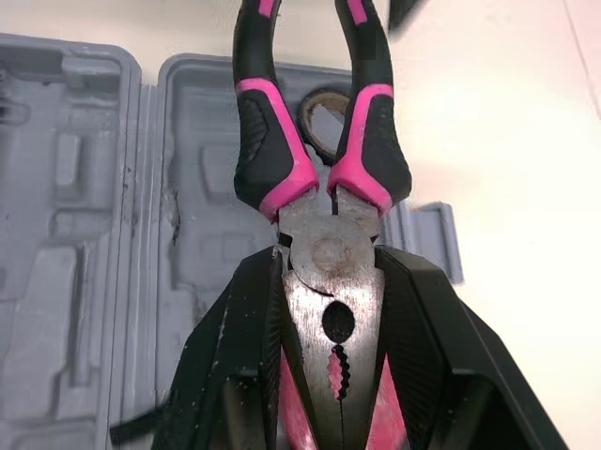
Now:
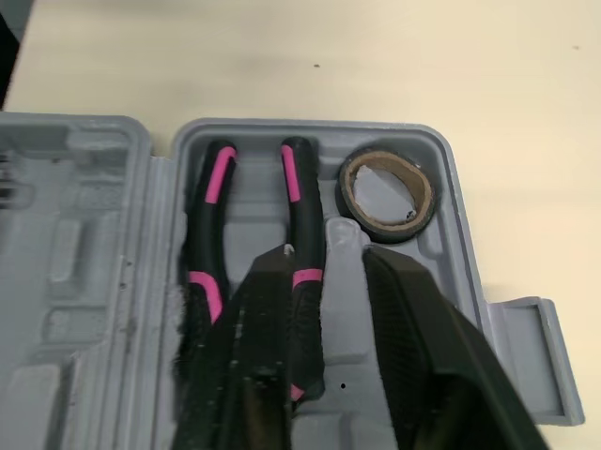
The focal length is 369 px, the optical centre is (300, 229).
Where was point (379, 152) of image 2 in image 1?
[332, 93]
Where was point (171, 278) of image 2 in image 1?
[164, 183]
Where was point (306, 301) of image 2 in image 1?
hidden
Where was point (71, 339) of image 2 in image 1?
[77, 234]
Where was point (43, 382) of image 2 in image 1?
[63, 260]
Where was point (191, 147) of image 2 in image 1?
[174, 78]
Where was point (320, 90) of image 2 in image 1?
[283, 38]
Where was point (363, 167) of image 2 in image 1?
[319, 105]
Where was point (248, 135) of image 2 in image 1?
[223, 71]
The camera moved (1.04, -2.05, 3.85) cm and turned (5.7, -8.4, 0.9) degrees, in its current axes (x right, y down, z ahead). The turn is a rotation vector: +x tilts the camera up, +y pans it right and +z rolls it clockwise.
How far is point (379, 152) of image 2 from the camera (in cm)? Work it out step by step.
Same point in image 1: (332, 93)
Lens distortion: small
Without the rotation = (332, 93) rotated by (-5.7, 8.4, -0.9) degrees = (384, 130)
Parallax in y = 130 - 152 = -22 px
Pixels from centre = 130 - 229 = -99 px
Depth = (focal length * move down - pixels from centre * move ahead) / parallax = (369 * (-2.05) - (-99) * 3.85) / (-22) = (-756.45 - (-381.15)) / (-22) = -375.3 / (-22) = 17.1 cm
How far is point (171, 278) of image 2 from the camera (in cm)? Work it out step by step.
Same point in image 1: (164, 183)
Lens distortion: small
Without the rotation = (164, 183) rotated by (-5.7, 8.4, -0.9) degrees = (223, 223)
Parallax in y = 223 - 278 = -55 px
Pixels from centre = 223 - 229 = -6 px
Depth = (focal length * move down - pixels from centre * move ahead) / parallax = (369 * (-2.05) - (-6) * 3.85) / (-55) = (-756.45 - (-23.1)) / (-55) = -733.35 / (-55) = 13.3 cm
